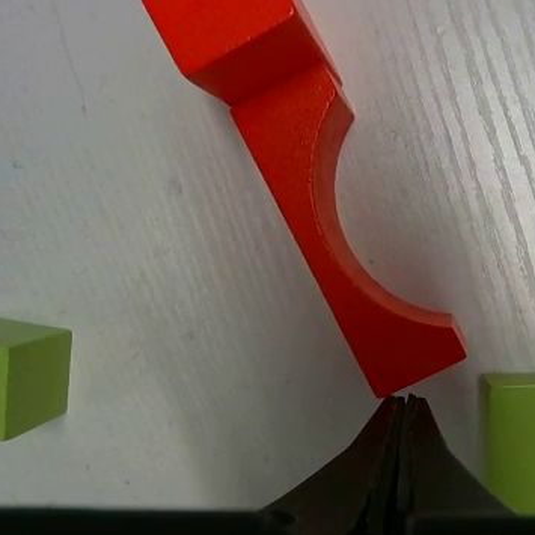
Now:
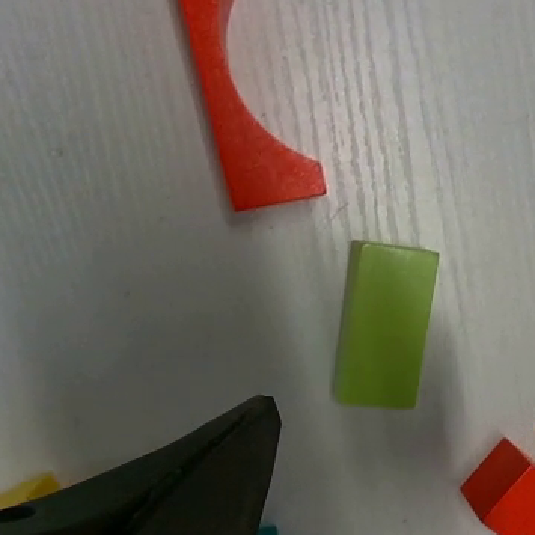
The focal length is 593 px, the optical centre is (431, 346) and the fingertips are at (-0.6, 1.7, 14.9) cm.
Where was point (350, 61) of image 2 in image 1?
[454, 187]
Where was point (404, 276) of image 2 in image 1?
out of view
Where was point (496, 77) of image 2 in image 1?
out of view
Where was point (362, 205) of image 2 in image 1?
[488, 336]
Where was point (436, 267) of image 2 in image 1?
out of view
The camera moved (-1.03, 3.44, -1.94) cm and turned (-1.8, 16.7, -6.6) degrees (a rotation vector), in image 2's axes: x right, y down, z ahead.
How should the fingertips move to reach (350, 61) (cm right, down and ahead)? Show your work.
Same point in image 1: (454, 187)
Lens distortion: small
With the camera's turn undone = (454, 187) rotated by (1.8, -16.7, 6.6) degrees = (298, 156)
Shift in y = 156 - 61 = 95 px
Pixels from centre = 156 - 346 = -190 px
Depth = (focal length * move down - pixels from centre * move ahead) / shift = (593 * 3.44 - (-190) * (-1.94)) / 95 = (2039.92 - 368.6) / 95 = 1671.32 / 95 = 17.6 cm
Right of the camera = (x - centre x) * depth / focal length = (350 - 431) * 17.6 / 593 = -2.4 cm
Down from the camera = (y - centre y) * depth / focal length = (61 - 346) * 17.6 / 593 = -8.5 cm
Offset = (right, down, depth) - fingertips = (-2.4, -8.5, 17.6) - (-0.6, 1.7, 14.9) = (-1.8, -10.2, 2.7) cm
Between the fingers? no
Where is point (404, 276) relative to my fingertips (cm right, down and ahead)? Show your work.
Same point in image 1: out of view, so can't triangulate
Depth: about 17.8 cm
Right of the camera = (x - centre x) * depth / focal length = (404 - 431) * 17.8 / 593 = -0.8 cm
Down from the camera = (y - centre y) * depth / focal length = (276 - 346) * 17.8 / 593 = -2.1 cm
Offset = (right, down, depth) - fingertips = (-0.8, -2.1, 17.8) - (-0.6, 1.7, 14.9) = (-0.2, -3.8, 2.9) cm
Between the fingers? no
